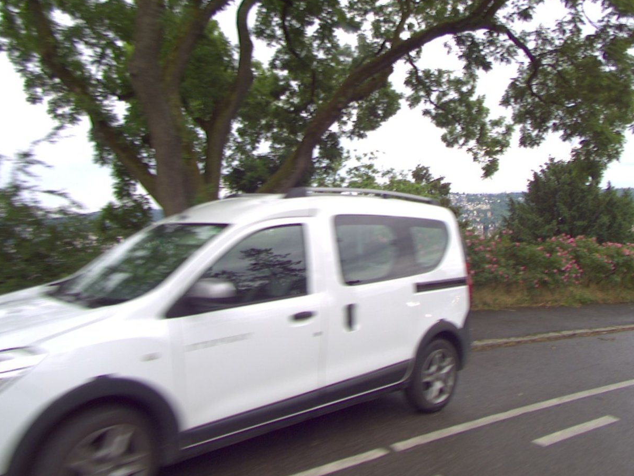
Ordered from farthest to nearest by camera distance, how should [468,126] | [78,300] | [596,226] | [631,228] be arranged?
[631,228]
[596,226]
[468,126]
[78,300]

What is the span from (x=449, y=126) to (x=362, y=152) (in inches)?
514

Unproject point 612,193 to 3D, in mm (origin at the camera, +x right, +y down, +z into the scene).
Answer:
(12091, -1747, 21148)

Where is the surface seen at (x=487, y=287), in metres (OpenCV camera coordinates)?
(3.58, 1.00, 10.86)

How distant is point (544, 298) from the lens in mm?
10857

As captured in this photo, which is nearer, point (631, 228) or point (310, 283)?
point (310, 283)

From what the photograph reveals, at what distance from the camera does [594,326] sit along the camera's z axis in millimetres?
8412

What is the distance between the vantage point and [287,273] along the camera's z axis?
155 inches

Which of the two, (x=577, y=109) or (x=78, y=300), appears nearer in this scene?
(x=78, y=300)

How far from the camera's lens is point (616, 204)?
20236 millimetres

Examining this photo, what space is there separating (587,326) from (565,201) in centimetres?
1456

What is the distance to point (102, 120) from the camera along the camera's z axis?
9.65m

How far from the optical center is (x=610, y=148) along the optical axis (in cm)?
1194

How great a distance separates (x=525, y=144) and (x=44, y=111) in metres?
12.9

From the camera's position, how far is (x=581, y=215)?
21070 mm

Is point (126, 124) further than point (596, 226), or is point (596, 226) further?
point (596, 226)

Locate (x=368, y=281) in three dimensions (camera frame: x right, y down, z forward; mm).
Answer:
(387, 315, 3917)

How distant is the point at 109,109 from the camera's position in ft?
30.7

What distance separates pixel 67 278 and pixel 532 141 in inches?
515

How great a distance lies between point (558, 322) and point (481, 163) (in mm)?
8327

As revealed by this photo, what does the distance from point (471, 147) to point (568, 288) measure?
21.9 feet

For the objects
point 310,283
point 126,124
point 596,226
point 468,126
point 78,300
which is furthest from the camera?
point 596,226

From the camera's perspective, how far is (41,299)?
3157mm
